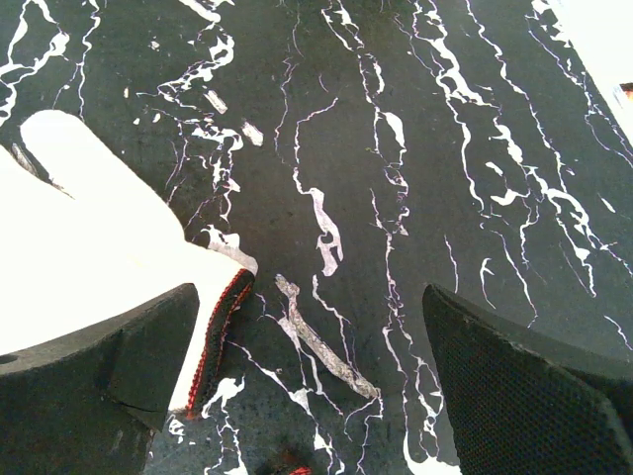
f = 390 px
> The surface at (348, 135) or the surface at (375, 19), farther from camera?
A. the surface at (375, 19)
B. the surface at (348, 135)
A.
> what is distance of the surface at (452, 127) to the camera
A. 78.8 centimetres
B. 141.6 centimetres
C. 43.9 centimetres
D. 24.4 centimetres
D.
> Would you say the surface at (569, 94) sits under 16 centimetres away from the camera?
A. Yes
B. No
B.
